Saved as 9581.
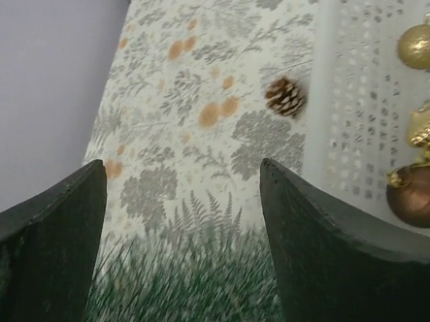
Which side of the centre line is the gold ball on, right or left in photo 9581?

Right

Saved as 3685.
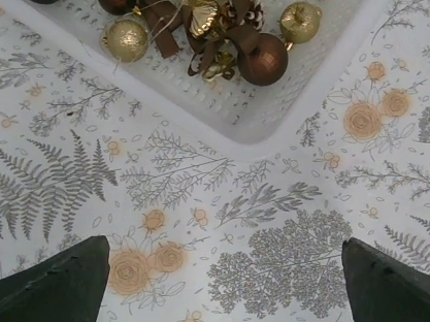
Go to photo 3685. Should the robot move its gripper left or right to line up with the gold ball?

Left

